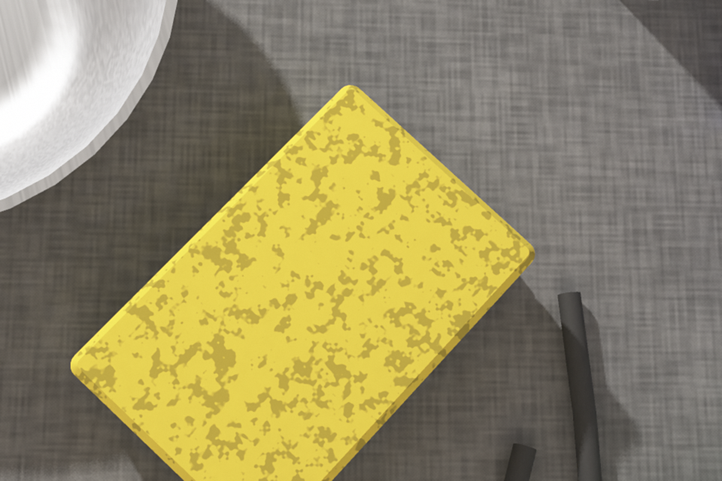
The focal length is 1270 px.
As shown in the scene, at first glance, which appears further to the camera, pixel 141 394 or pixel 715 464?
pixel 715 464

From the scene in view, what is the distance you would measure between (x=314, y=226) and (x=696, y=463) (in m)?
0.129

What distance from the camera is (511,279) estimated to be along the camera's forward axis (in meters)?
0.338

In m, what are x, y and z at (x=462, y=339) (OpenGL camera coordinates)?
(0.029, -0.028, -0.363)

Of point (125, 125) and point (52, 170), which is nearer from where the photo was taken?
point (52, 170)

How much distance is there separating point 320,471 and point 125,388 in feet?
0.177

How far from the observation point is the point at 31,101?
0.363 metres

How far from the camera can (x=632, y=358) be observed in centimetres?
36.5

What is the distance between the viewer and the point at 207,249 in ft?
1.089

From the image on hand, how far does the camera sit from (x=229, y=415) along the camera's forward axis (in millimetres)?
323

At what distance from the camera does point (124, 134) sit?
0.368 metres

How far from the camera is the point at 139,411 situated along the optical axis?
32.2 centimetres

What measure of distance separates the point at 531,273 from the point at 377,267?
0.056m

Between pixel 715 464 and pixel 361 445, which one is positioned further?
pixel 715 464

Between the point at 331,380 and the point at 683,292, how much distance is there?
0.112m

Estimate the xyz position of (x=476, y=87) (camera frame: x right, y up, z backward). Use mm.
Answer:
(34, 46, -379)

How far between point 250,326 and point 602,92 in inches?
5.21

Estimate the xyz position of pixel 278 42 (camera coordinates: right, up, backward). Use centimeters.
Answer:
(-2.4, 5.9, -37.7)

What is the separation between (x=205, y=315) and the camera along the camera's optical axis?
328mm

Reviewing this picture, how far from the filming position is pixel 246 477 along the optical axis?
0.320 metres

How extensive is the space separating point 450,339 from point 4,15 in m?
0.160
